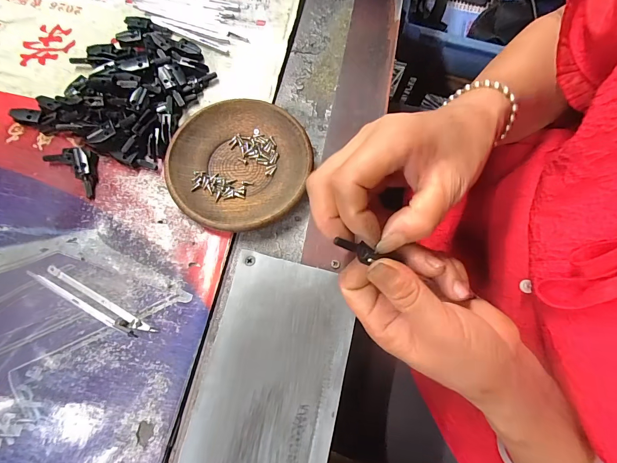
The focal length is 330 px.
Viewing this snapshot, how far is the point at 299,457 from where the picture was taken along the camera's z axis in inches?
8.51

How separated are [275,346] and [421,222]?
0.13 m

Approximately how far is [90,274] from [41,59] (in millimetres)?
217

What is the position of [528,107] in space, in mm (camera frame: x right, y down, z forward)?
(192, -108, 292)

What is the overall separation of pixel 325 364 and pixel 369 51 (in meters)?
0.29

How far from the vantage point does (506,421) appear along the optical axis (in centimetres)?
20.6

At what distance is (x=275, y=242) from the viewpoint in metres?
0.27

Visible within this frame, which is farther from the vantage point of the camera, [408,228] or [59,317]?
[59,317]

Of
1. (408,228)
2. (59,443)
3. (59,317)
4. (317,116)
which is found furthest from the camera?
(317,116)

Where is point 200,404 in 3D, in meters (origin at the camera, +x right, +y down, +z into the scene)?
(-0.072, 0.115, 0.222)

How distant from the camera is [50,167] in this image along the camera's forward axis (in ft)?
0.92

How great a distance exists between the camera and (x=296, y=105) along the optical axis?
306mm

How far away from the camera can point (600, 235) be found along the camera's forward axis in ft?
0.67

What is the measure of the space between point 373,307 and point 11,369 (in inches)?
10.00

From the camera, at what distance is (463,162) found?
7.70 inches

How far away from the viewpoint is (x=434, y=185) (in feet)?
0.63

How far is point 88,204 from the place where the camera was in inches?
10.61

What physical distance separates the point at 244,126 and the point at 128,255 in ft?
0.46

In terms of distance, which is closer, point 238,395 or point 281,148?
point 238,395

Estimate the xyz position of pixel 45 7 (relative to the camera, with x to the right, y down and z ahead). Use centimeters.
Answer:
(-25.9, -22.0, 32.9)

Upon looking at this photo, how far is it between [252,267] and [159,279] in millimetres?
71

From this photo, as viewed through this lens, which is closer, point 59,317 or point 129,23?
point 59,317

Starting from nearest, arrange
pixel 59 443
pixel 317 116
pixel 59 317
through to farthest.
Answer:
pixel 59 443
pixel 59 317
pixel 317 116
